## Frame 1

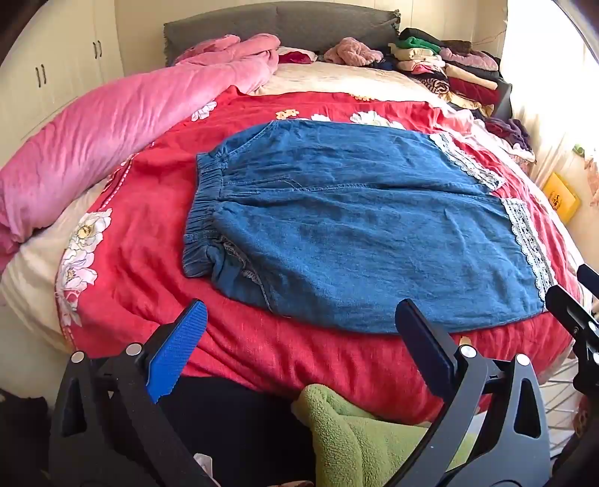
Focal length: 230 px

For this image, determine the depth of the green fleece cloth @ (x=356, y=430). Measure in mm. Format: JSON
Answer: {"answer_mm": 113}
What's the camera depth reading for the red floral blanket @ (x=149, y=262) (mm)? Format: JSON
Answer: {"answer_mm": 211}
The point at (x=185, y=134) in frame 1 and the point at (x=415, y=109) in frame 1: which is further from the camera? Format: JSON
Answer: {"answer": "point at (x=415, y=109) in frame 1"}
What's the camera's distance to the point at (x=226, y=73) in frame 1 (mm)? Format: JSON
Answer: {"answer_mm": 581}
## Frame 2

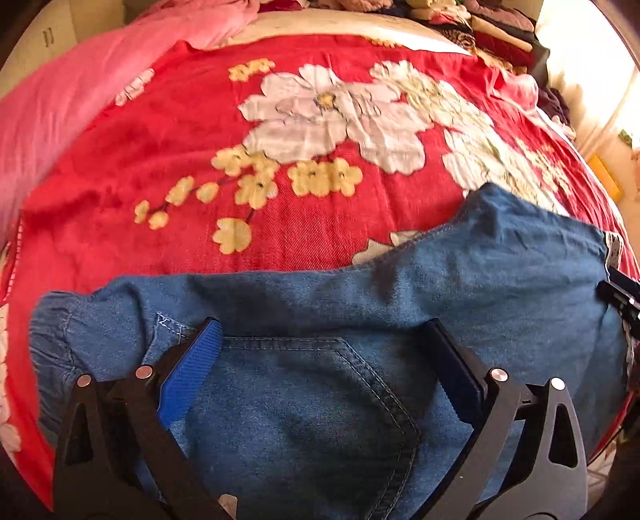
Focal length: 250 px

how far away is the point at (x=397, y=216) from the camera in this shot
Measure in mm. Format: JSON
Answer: {"answer_mm": 135}
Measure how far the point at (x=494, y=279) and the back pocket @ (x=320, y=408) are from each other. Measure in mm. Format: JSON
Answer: {"answer_mm": 106}
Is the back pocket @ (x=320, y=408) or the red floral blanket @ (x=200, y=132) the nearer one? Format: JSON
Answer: {"answer": "back pocket"}
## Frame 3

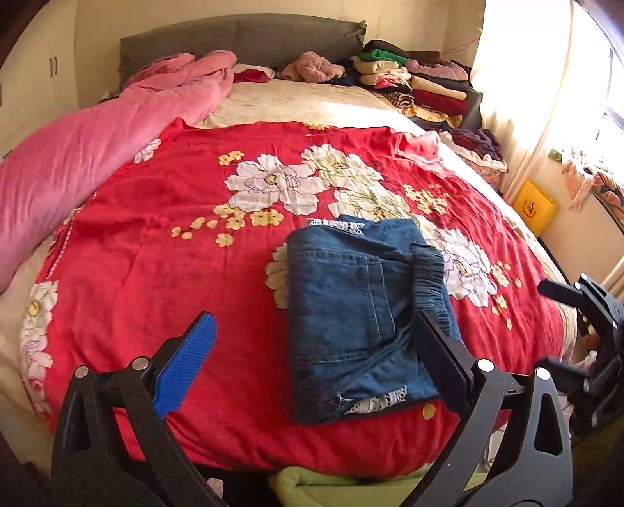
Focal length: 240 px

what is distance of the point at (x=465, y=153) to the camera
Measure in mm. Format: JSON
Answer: {"answer_mm": 1262}
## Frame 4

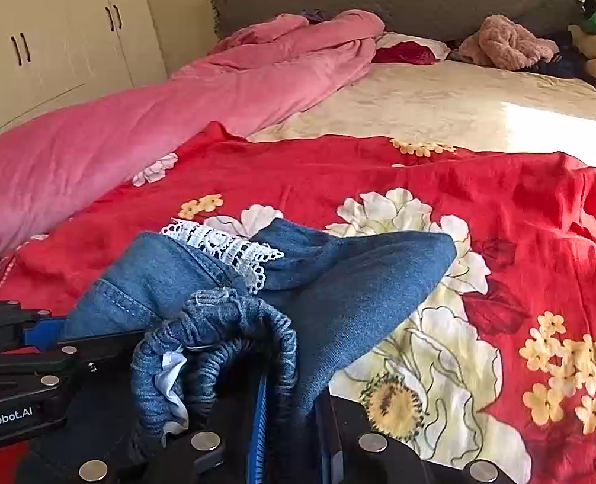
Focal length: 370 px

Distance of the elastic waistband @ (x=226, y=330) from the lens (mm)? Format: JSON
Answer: {"answer_mm": 111}
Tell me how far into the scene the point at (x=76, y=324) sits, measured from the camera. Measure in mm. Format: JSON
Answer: {"answer_mm": 156}
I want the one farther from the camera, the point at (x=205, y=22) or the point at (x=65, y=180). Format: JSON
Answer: {"answer": "point at (x=205, y=22)"}
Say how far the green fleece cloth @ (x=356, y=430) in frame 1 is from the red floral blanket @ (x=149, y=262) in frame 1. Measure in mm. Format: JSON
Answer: {"answer_mm": 246}
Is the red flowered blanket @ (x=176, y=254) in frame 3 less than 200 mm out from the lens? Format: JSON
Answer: {"answer": false}
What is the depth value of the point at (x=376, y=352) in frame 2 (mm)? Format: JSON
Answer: {"answer_mm": 91}
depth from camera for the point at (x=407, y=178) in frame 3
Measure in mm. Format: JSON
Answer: {"answer_mm": 477}
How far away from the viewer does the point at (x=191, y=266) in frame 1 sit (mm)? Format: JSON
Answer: {"answer_mm": 204}
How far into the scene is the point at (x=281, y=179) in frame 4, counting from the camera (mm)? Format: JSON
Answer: {"answer_mm": 404}
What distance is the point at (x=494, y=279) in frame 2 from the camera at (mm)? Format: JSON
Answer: {"answer_mm": 107}
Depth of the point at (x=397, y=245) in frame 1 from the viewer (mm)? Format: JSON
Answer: {"answer_mm": 223}
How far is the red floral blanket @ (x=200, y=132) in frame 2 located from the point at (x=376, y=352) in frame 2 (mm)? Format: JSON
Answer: {"answer_mm": 196}
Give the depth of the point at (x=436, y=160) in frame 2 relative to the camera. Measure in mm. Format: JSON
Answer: {"answer_mm": 158}
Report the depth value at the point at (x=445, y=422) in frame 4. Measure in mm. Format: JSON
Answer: {"answer_mm": 174}
